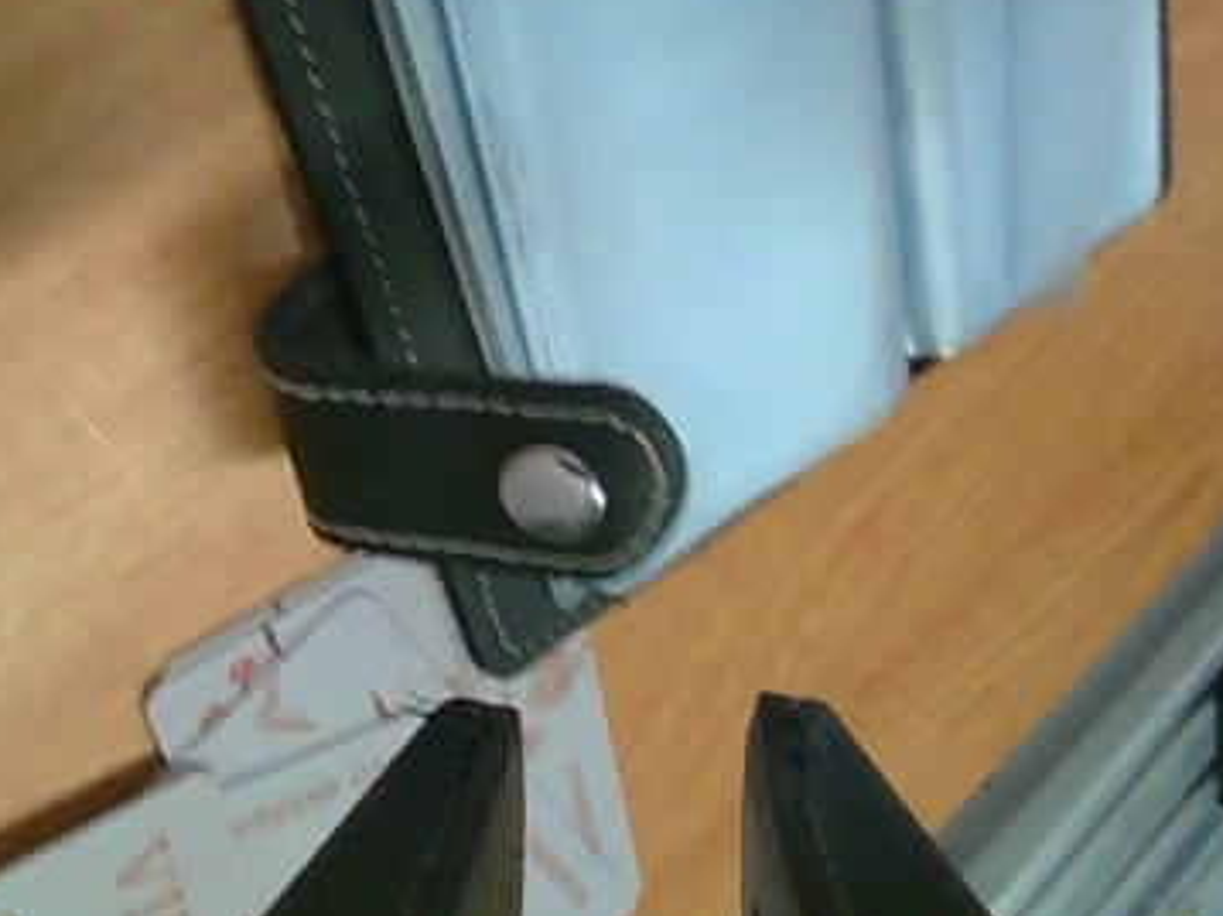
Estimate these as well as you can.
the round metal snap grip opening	10mm
